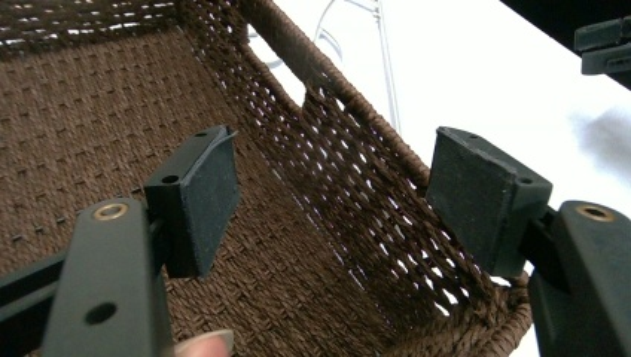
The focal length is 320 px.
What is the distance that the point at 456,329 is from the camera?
143mm

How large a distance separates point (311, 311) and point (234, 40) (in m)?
0.21

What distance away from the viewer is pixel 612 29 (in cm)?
35.8

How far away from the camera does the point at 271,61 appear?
34.7 centimetres

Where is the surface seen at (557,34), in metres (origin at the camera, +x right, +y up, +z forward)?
(0.426, 0.254, 0.565)

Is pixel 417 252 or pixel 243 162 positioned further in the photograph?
pixel 243 162

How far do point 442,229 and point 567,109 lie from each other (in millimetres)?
417

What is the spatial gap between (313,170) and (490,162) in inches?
5.78

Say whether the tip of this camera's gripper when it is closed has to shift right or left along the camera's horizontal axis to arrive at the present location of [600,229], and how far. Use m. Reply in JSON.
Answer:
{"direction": "right", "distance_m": 0.055}

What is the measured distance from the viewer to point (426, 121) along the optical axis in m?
0.35

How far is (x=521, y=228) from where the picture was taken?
82 mm

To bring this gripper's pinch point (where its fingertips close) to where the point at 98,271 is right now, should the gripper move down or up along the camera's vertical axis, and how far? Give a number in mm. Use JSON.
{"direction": "down", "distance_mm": 22}

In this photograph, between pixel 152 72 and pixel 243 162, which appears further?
pixel 152 72

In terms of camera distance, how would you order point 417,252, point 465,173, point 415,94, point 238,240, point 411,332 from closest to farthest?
point 465,173 → point 417,252 → point 411,332 → point 238,240 → point 415,94

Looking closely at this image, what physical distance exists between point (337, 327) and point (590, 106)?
482 millimetres

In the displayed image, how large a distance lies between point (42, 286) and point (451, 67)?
458 mm

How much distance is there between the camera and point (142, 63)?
299mm

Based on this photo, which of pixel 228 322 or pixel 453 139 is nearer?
pixel 453 139

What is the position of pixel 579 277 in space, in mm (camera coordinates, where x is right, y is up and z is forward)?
(50, -19, 60)

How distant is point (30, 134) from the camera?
237mm

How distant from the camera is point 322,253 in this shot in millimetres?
237

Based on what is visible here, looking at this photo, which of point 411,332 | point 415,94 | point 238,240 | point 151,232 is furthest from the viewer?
point 415,94

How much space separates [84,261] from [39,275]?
0.053 ft

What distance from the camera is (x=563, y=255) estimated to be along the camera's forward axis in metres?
0.07

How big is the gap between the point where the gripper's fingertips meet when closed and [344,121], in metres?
0.07

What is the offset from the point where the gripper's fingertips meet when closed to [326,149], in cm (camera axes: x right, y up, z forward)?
(0.2, 1.4, 9.4)

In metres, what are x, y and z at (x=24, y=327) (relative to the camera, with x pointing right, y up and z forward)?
(-0.054, -0.028, 0.060)
